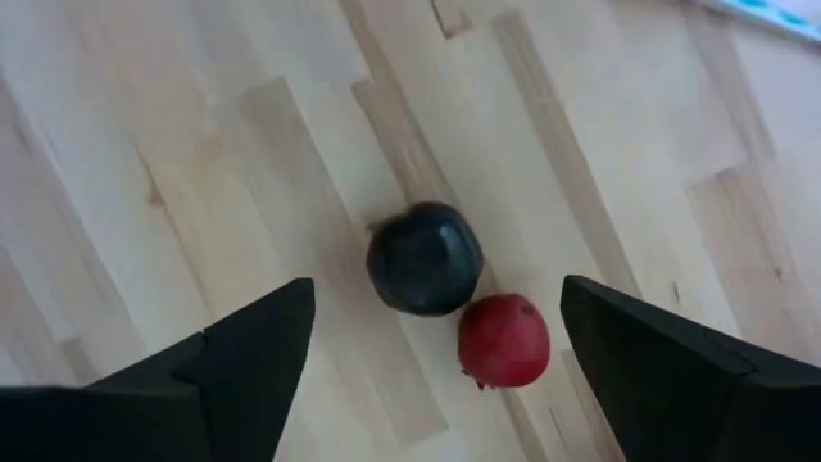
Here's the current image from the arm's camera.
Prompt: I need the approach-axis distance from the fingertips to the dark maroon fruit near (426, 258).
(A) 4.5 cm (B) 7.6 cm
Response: (B)

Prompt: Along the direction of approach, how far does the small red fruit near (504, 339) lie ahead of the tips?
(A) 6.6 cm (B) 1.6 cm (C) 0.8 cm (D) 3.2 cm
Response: (A)

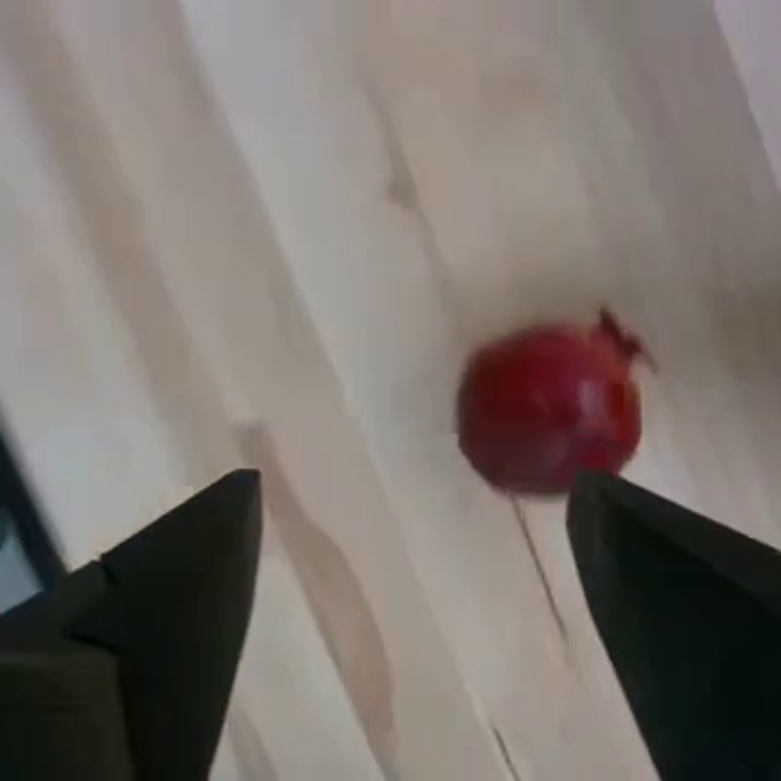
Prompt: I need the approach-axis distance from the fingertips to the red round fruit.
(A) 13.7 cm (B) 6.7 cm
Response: (B)

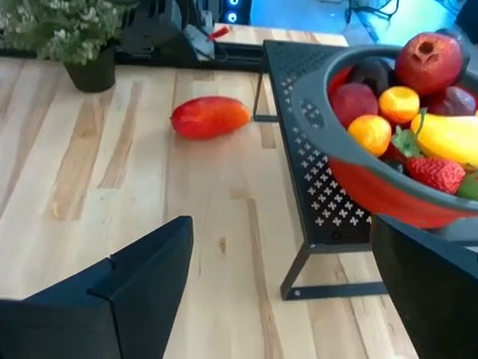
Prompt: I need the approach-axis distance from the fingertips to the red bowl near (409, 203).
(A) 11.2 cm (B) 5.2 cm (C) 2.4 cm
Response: (A)

